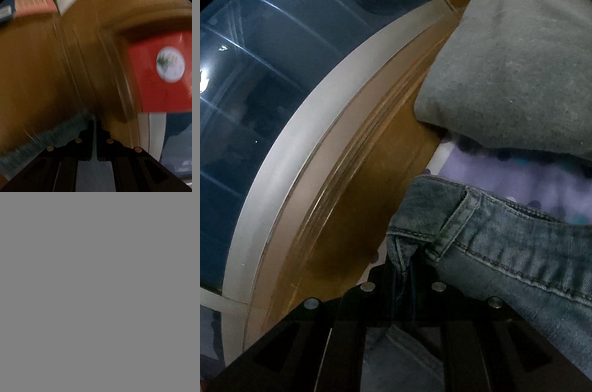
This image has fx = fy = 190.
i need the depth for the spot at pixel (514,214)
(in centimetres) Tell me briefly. Depth: 10.5 cm.
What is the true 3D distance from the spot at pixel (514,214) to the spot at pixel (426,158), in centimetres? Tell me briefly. Somewhere around 9.8 cm.
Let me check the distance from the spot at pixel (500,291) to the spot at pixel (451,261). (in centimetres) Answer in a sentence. That's roughly 3.6 cm.
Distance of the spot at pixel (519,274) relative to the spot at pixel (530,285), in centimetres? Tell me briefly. Somewhere around 1.0 cm.
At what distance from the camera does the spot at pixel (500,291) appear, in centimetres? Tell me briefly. 7.9 cm from the camera.
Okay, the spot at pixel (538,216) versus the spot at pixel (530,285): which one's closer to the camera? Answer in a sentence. That's the spot at pixel (530,285).
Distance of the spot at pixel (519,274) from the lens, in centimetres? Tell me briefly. Roughly 7.9 cm.
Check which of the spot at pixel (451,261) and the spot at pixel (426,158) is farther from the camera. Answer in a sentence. The farther one is the spot at pixel (426,158).
